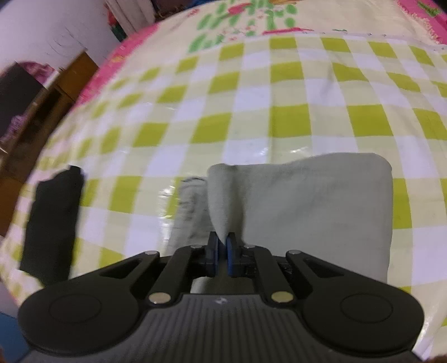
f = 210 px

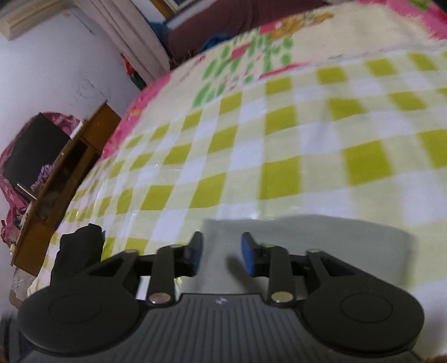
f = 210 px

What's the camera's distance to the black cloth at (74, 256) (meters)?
0.372
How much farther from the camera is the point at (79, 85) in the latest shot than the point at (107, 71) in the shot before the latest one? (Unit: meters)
0.789
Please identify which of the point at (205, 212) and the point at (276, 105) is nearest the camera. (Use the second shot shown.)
point at (205, 212)
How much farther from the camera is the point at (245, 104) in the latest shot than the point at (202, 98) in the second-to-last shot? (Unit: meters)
0.054
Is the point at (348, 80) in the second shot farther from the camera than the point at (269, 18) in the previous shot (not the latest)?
no
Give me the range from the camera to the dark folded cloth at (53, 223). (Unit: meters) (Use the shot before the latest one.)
0.308
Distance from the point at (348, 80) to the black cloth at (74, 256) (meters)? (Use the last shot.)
0.661
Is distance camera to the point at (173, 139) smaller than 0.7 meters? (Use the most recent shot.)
yes
